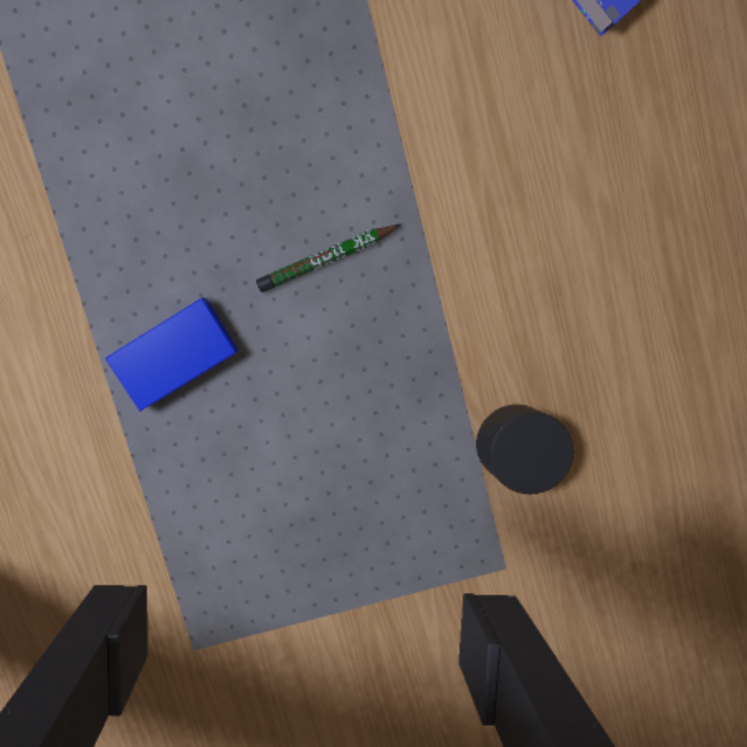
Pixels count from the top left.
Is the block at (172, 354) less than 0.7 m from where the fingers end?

yep

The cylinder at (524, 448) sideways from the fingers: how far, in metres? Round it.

right 0.13 m

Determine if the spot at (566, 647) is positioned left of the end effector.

nope

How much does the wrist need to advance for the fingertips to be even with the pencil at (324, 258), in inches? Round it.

11 in

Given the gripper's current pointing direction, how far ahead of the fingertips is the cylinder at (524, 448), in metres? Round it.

0.26 m

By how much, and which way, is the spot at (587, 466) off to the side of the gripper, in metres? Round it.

right 0.19 m

